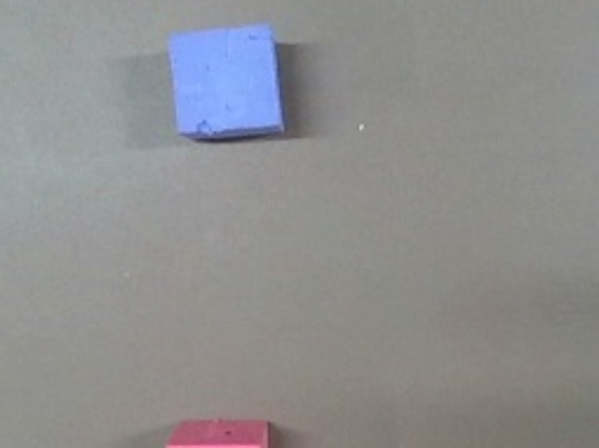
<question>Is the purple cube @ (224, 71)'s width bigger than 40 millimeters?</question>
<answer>yes</answer>
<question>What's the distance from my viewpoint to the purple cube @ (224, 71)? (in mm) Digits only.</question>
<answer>537</answer>
